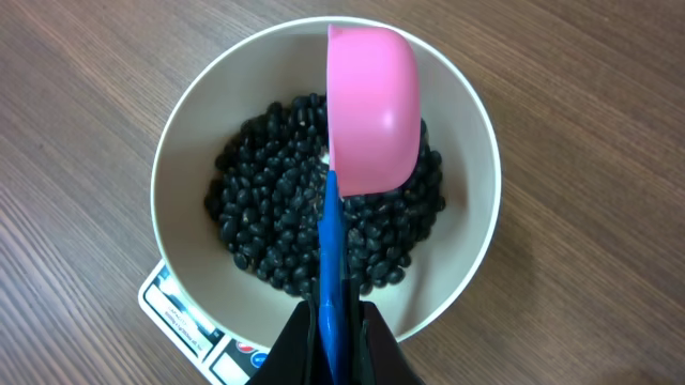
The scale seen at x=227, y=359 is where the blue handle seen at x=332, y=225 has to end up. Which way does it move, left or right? left
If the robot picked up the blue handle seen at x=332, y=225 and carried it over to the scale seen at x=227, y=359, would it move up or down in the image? down
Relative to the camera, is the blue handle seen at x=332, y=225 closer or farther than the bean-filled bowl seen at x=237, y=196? closer
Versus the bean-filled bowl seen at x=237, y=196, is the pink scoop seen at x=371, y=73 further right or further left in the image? right
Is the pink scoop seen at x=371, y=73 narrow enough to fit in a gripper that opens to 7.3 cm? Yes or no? yes
